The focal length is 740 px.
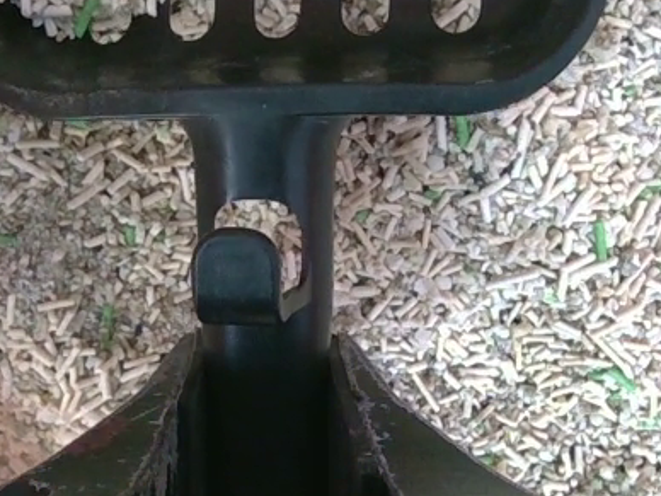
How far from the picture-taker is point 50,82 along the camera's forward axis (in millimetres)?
118

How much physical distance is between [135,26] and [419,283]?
0.271 ft

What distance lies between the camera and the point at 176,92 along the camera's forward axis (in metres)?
0.113

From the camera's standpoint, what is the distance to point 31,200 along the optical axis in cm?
15.5

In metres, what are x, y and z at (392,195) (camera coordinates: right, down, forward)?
(0.013, -0.011, 0.162)

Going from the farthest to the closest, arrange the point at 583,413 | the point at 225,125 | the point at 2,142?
the point at 583,413 > the point at 2,142 > the point at 225,125

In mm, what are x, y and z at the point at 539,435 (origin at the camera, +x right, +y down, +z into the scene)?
(49, 44, 176)

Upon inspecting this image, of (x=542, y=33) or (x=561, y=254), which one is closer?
(x=542, y=33)

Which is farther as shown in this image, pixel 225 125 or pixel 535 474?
pixel 535 474

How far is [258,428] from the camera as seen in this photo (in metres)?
0.116

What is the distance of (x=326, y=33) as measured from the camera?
12.7cm

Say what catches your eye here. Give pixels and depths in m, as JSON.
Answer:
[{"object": "stiff scoop", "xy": [252, 103], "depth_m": 0.112}]

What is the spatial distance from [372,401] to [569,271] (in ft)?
0.237

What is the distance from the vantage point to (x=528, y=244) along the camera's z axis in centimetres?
16.4

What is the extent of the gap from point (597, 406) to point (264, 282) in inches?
4.01

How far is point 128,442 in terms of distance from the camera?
0.092 m

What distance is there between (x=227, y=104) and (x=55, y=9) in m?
0.039

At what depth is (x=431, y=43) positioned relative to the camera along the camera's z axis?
0.416ft
